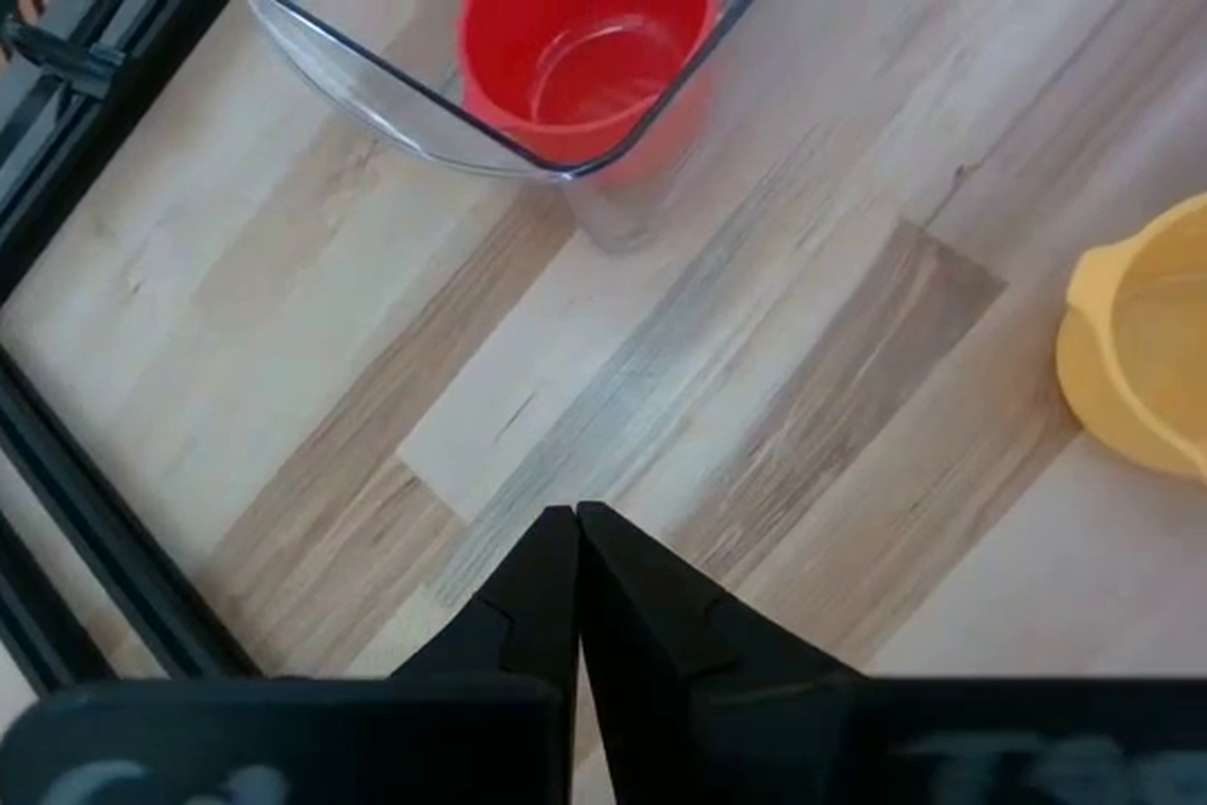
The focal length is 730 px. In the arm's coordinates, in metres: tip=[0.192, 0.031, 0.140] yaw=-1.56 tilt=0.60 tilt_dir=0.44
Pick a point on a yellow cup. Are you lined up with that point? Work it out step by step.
Yellow cup: at (1147, 336)
Where the gripper would land, going straight down: (657, 541)
Error right in the picture ≈ 0.153 m
Error up in the picture ≈ 0.061 m
Picture right, in the arm's axes = (cos(yaw), sin(yaw)) = (cos(-1.56), sin(-1.56)) = (0.011, -1.000)
Picture up, in the arm's axes = (-sin(yaw), cos(yaw)) = (1.000, 0.011)
Move = error right × picture right + error up × picture up = 0.153 × (0.011, -1.000) + 0.061 × (1.000, 0.011) = (0.063, -0.152) m
Target = tip + move = (0.192, 0.031) + (0.063, -0.152) = (0.255, -0.121) m
Distance to move = √(0.063² + (-0.152)²) = 0.165 m
Lined up (within 0.02 m)? 0.165 ≥ 0.02, so no
